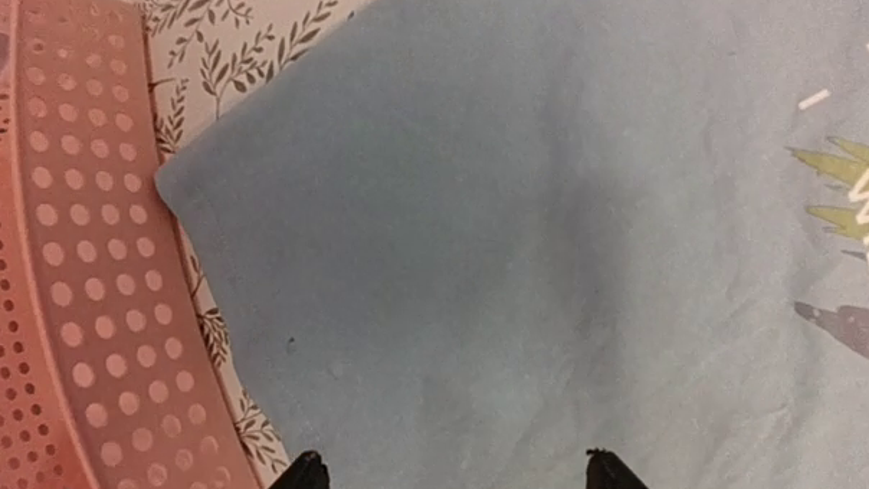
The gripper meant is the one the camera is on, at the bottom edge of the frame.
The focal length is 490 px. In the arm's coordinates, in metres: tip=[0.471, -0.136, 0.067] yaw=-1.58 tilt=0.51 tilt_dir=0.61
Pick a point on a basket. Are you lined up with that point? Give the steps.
Basket: pixel (125, 468)
Going straight down, the gripper lands at: (519, 377)
Offset right in the picture ~ -0.126 m
Offset up in the picture ~ -0.035 m
Picture right, in the arm's axes = (cos(yaw), sin(yaw)) = (cos(-1.58), sin(-1.58)) = (-0.009, -1.000)
Picture up, in the arm's axes = (-sin(yaw), cos(yaw)) = (1.000, -0.009)
Move = offset right * picture right + offset up * picture up = -0.126 * (-0.009, -1.000) + (-0.035) * (1.000, -0.009) = (-0.034, 0.126) m
New position = tip + move = (0.471, -0.136) + (-0.034, 0.126) = (0.437, -0.010) m
Length of the move = sqrt((-0.034)**2 + 0.126**2) = 0.131 m
Lined up (within 0.02 m)? 0.131 >= 0.02, so no
